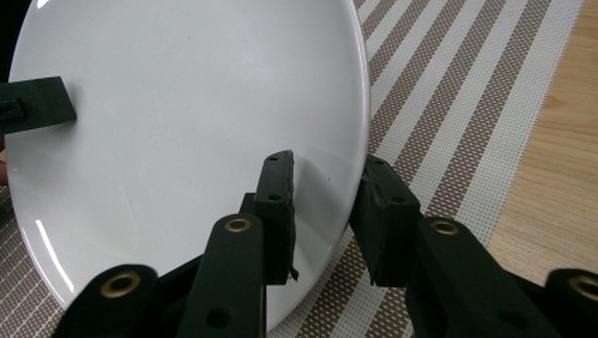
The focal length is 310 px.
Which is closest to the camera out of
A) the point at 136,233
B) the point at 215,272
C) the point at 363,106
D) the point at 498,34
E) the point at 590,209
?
the point at 215,272

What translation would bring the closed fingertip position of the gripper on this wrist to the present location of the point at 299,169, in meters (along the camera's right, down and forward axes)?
(-0.008, -0.006, -0.011)

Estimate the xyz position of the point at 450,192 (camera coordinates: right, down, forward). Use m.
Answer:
(0.068, 0.010, 0.136)

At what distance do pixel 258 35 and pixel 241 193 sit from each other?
0.06 metres

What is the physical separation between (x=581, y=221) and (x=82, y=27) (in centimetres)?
25.1

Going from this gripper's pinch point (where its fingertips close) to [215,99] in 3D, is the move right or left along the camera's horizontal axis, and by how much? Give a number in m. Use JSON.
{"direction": "left", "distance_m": 0.044}

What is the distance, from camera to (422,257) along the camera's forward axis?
6.6 centimetres

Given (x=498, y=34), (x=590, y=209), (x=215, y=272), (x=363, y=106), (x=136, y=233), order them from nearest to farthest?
(x=215, y=272), (x=363, y=106), (x=590, y=209), (x=136, y=233), (x=498, y=34)

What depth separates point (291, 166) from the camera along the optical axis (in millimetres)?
92

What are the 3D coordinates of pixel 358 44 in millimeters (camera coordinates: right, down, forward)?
(17, -35, 86)

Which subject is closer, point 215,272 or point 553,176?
point 215,272

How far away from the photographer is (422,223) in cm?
7.1

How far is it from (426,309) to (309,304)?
69 mm

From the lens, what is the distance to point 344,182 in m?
0.09

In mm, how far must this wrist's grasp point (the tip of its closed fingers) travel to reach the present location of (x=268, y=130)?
29

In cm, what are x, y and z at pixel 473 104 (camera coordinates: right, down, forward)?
(9.0, -3.3, 15.7)

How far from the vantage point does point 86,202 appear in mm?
168

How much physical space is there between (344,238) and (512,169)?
8.0 centimetres

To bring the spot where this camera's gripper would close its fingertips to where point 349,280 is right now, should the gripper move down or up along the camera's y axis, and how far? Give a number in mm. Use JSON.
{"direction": "down", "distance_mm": 40}

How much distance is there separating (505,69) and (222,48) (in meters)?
0.15

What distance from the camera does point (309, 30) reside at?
9.6cm

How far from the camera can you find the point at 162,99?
0.15 meters

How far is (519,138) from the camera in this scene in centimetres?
14.1

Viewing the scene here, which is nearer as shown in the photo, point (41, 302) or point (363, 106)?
point (363, 106)

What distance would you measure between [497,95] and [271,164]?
0.13m

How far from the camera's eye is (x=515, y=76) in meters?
0.16
